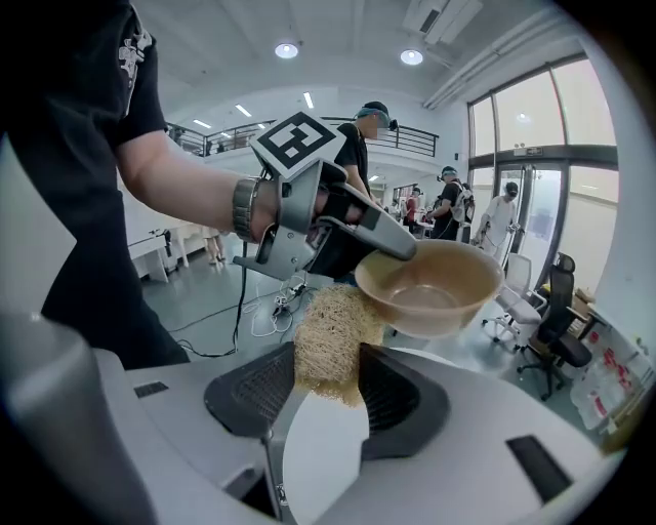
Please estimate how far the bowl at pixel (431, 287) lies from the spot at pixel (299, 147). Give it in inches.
7.2 inches
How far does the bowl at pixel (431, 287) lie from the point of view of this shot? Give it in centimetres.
14.8 centimetres
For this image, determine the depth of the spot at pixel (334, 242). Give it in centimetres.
15.3 centimetres
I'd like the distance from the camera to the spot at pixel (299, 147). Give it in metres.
0.101 metres
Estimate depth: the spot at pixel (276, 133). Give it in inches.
4.0 inches
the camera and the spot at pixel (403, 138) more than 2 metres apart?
yes
